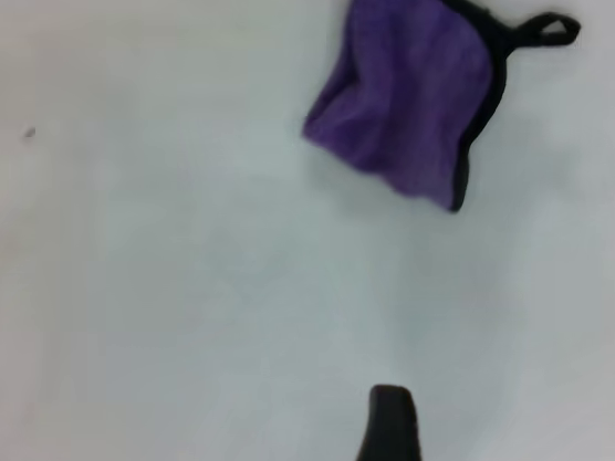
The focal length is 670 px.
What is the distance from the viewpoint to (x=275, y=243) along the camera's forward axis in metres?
0.428

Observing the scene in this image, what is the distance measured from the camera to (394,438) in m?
0.103

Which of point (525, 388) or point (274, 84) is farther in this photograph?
point (525, 388)

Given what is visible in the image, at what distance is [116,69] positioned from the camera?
1.314ft

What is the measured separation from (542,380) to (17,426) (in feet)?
1.179

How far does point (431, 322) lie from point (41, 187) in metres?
0.262

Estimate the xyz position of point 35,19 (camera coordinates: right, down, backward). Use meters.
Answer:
(-0.155, -0.121, -0.393)

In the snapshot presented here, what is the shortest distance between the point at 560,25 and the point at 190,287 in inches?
10.74

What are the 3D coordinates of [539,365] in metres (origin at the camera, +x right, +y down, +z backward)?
(0.154, 0.090, -0.448)

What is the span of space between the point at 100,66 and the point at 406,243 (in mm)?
213

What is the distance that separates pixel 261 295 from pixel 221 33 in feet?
0.536

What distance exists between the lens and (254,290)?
1.433 feet

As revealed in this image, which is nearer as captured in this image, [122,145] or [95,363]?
[122,145]

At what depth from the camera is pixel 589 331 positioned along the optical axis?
44.1 centimetres

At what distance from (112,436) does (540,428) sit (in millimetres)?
294

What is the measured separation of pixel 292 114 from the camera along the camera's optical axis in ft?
1.332

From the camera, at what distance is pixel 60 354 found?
1.480 feet

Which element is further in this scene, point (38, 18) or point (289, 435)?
point (289, 435)

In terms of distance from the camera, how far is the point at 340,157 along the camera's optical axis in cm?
41.0

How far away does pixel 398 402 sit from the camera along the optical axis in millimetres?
116

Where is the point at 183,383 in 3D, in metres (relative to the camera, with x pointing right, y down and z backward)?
(-0.084, 0.104, -0.455)
